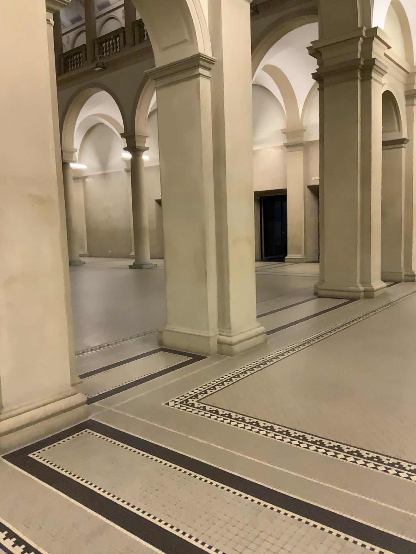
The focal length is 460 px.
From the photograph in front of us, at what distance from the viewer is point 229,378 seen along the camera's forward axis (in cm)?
431

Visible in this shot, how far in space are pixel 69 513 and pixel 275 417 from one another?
1.61 meters

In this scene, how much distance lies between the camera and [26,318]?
10.6 feet

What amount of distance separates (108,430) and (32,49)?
2.71m

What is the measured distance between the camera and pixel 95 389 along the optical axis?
407 cm

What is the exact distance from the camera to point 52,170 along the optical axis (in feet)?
10.9

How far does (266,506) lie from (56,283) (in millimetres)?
2069

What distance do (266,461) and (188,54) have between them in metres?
4.08

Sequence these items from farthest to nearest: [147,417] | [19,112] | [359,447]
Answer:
[147,417] → [19,112] → [359,447]

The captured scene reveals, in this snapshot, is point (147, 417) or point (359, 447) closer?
point (359, 447)

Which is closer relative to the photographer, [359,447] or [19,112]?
[359,447]

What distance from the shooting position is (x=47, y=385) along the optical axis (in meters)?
3.36

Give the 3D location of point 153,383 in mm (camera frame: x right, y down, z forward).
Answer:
(-490, 1034, 4250)

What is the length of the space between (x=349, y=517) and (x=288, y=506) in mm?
297

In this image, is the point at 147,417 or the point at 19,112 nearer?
the point at 19,112

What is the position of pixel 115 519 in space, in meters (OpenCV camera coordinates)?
(-0.46, 1.24, 2.30)

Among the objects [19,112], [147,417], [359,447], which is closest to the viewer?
[359,447]

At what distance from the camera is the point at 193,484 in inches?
102

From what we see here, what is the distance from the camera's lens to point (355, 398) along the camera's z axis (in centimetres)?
374

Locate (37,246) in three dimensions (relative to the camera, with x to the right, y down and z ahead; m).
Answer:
(-1.20, -0.17, 3.26)

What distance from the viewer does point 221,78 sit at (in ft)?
16.3

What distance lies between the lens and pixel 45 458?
292 cm

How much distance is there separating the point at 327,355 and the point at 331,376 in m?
0.65
